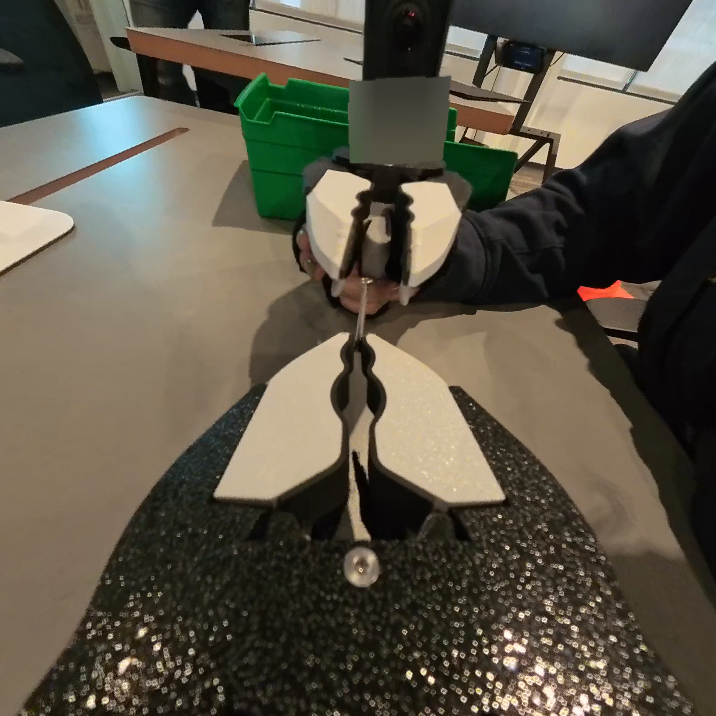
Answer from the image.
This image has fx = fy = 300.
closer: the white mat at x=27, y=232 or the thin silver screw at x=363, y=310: The thin silver screw.
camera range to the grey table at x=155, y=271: 0.259m.
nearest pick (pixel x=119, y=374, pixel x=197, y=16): Pixel x=119, y=374.
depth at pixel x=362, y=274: 0.179m.
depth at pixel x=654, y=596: 0.151m.
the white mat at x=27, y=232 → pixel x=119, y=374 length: 0.197m.
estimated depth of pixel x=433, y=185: 0.166m.
